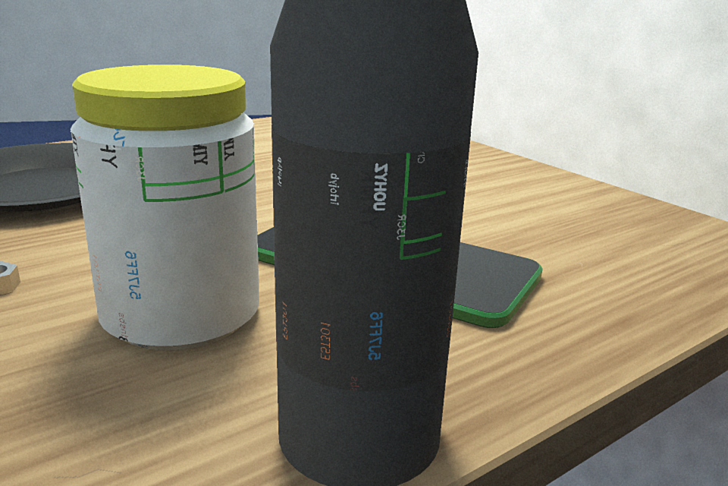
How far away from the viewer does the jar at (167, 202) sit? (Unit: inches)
10.2
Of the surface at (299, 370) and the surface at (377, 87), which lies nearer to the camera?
surface at (377, 87)
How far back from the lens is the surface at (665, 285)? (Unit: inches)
14.4
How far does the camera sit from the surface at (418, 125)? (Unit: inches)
6.8
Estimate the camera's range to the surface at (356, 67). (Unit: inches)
6.5
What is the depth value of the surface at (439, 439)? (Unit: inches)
9.3
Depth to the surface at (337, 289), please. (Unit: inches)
7.5
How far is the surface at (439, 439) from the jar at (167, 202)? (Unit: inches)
5.4
